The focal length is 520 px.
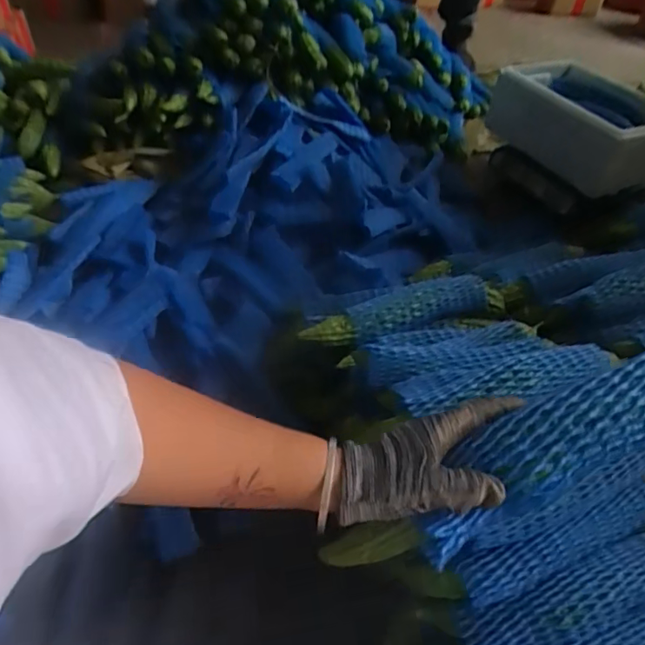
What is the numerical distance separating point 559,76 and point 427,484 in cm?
135.7

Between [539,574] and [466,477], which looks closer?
[466,477]

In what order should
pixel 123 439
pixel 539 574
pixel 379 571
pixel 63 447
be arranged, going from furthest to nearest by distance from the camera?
pixel 379 571 > pixel 539 574 > pixel 123 439 > pixel 63 447

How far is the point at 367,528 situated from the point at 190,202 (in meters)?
0.891

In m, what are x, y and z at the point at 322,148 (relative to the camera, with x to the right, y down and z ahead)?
(0.001, -0.407, 1.214)

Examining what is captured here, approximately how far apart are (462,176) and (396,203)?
1.548 feet

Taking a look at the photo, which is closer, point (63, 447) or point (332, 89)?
point (63, 447)

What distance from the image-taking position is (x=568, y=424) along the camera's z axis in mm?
353

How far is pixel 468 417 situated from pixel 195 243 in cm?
80.1

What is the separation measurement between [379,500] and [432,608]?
22.6 centimetres

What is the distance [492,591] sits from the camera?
469mm

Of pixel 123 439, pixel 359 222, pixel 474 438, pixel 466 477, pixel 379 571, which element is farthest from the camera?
pixel 359 222

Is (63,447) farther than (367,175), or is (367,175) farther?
(367,175)

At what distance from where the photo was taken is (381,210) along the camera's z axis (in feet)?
3.467

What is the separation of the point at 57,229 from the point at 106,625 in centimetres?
73.3

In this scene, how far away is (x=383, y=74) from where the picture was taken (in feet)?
4.481

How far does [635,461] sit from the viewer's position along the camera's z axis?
0.525 m

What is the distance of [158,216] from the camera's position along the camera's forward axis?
1.091 metres

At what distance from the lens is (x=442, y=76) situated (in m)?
1.626

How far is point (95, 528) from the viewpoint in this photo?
0.639m

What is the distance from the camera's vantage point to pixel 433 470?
33.9 centimetres

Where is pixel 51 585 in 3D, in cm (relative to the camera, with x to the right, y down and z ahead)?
(-31.8, 30.9, 61.1)

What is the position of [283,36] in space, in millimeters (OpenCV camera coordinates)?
(-86, -640, 1163)
